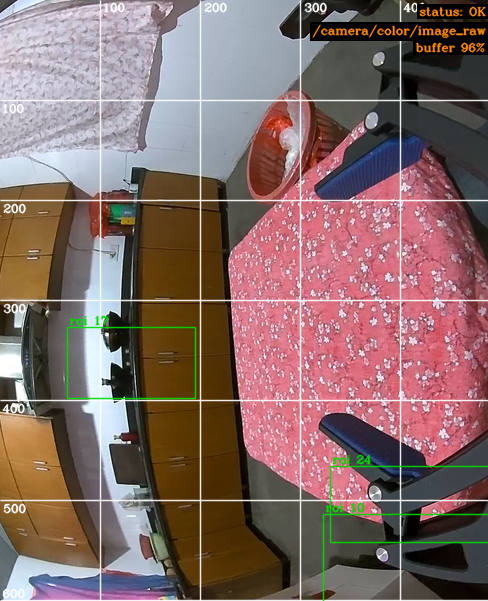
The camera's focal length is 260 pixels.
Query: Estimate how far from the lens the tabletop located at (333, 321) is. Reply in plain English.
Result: I'd estimate 0.3 meters.
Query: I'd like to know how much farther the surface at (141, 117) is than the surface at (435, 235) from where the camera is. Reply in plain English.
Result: Looks like 1.1 meters.
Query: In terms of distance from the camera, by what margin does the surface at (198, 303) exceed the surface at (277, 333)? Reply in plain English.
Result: About 1.4 meters further away.
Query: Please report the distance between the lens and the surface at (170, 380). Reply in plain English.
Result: Looks like 1.6 meters.
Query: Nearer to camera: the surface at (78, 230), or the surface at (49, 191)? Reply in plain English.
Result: The surface at (49, 191) is closest.
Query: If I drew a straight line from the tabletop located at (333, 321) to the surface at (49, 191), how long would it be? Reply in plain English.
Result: Estimated: 2.5 meters.
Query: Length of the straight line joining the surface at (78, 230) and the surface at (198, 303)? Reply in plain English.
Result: About 1.5 meters apart.
